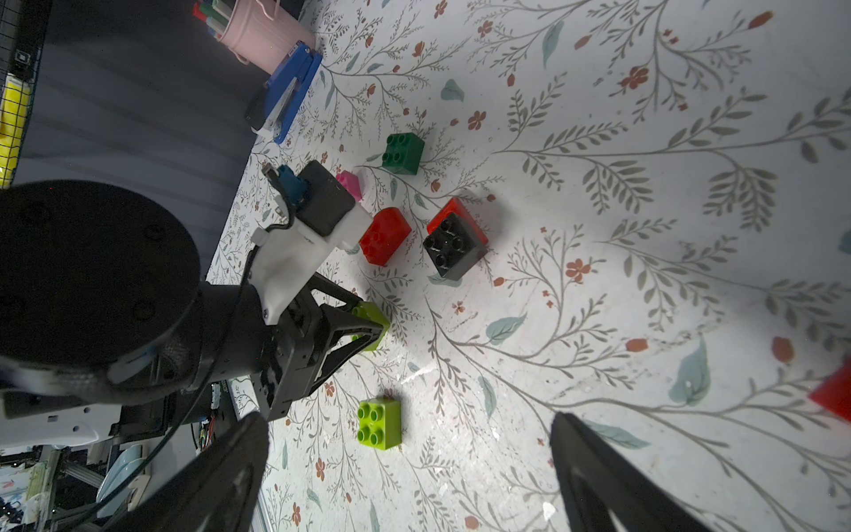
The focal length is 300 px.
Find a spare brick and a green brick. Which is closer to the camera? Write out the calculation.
Spare brick: at (380, 422), depth ≈ 24.4 cm
Green brick: at (402, 154), depth ≈ 28.0 cm
Compare the depths: 24.4 < 28.0
Answer: spare brick
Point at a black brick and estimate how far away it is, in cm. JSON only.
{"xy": [453, 247], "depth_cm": 20.2}
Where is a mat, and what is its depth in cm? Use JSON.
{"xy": [646, 275], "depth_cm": 16.4}
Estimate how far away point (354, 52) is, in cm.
40.9
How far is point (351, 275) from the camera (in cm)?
33.0
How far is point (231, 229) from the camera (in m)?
0.607
